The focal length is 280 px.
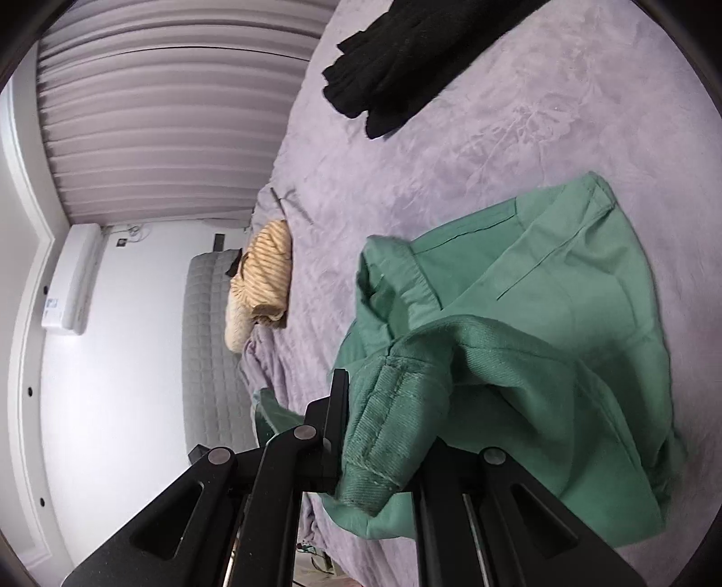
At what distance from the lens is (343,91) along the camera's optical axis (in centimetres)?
27.7

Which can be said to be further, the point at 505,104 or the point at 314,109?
the point at 314,109

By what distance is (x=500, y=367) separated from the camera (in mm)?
89

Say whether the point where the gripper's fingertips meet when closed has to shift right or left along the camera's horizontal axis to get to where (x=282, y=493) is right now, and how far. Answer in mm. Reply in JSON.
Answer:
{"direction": "left", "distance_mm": 18}

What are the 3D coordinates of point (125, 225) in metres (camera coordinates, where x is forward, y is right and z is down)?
(1.729, -1.972, -0.707)

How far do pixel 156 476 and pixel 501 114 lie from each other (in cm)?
209.0

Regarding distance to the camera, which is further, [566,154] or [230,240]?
[230,240]

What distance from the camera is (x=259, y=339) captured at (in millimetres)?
1169

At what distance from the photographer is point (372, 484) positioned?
0.062m

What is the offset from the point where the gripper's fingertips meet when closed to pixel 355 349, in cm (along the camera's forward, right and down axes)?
(30.5, 0.3, 3.0)

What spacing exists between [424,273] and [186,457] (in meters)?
1.798

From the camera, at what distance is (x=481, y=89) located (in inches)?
7.57

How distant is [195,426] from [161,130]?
176.4cm

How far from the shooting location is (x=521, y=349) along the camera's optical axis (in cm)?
8.8

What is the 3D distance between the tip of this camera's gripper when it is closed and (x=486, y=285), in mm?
149

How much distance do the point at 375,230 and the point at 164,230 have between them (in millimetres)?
2249

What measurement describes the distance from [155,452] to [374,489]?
1.921m

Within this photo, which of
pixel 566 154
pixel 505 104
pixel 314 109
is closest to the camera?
pixel 566 154

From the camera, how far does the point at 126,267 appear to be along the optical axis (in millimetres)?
1621

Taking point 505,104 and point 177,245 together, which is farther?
point 177,245

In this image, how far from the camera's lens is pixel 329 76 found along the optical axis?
0.309 metres

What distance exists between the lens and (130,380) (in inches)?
53.24

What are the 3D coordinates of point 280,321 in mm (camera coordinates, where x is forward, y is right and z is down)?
(1053, -280, 55)

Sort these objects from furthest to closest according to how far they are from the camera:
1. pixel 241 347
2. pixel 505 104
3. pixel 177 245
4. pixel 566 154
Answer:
pixel 177 245, pixel 241 347, pixel 505 104, pixel 566 154

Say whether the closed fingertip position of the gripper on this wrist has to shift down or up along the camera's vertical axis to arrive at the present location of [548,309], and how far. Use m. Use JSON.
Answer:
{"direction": "up", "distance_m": 0.035}

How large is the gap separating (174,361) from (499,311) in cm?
189.8

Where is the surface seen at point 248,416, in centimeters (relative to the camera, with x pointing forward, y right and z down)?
(134.0, -56.2, 58.1)
